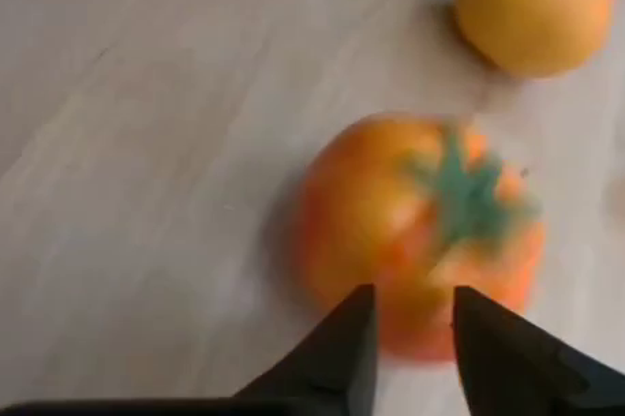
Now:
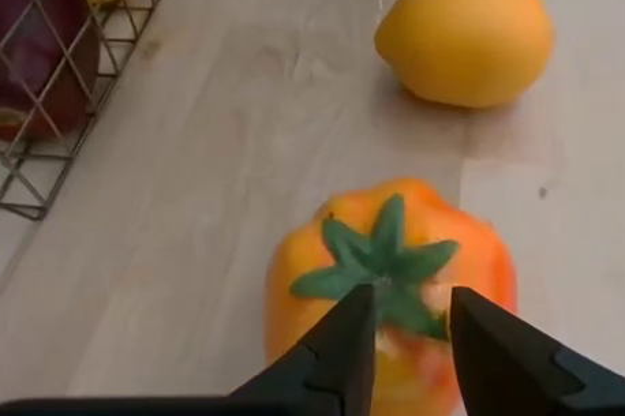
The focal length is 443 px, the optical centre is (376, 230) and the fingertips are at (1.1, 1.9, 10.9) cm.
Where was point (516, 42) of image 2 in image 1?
[578, 35]
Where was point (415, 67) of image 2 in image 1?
[490, 12]
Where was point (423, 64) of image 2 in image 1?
[500, 14]
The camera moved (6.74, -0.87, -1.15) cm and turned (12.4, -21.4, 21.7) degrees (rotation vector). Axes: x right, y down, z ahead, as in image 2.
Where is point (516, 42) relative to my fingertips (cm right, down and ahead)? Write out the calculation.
Match in image 1: (578, 35)
Lens distortion: small
Without the rotation = (578, 35) rotated by (-12.4, 21.4, -21.7) degrees = (699, 8)
Shift in x = 699 − 516 = 183 px
Pixels from centre = 699 − 376 = 323 px
Depth = (focal length × move right − pixels from centre × move ahead) ÷ shift = (443 × 6.74 − 323 × (-1.15)) ÷ 183 = (2985.82 − (-371.45)) ÷ 183 = 3357.27 ÷ 183 = 18.3 cm
Right of the camera = (x − centre x) × depth ÷ focal length = (516 − 376) × 18.3 ÷ 443 = 5.8 cm
Down from the camera = (y − centre y) × depth ÷ focal length = (42 − 230) × 18.3 ÷ 443 = -7.8 cm
Offset = (right, down, depth) − fingertips = (5.8, -7.8, 18.3) − (1.1, 1.9, 10.9) = (4.7, -9.7, 7.4) cm
Between the fingers? no
